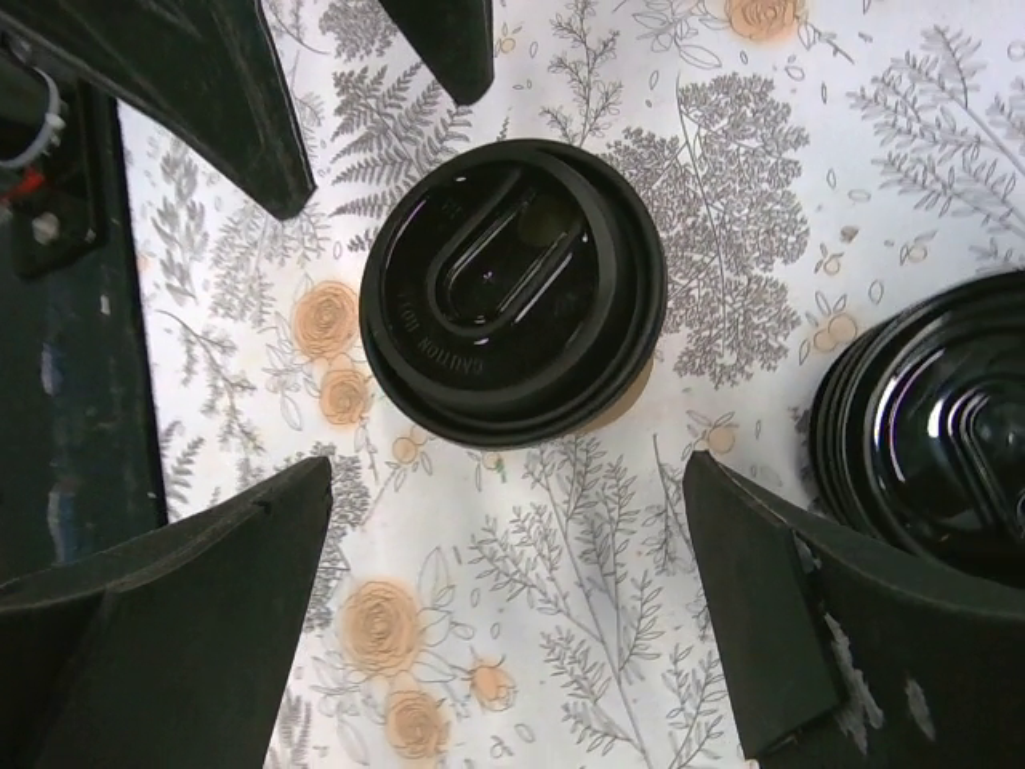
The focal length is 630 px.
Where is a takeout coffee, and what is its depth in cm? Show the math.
Location: (514, 292)
Edge pixels: (513, 141), (513, 447)
Size in the image = 447 - 141 = 306 px
Actual size ≈ 8.2 cm
Depth = focal length * actual size / size in the image = 630 * 8.2 / 306 = 16.9 cm
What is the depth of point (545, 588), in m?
0.25
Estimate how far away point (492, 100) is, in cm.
30.0
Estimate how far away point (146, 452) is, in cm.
33.9
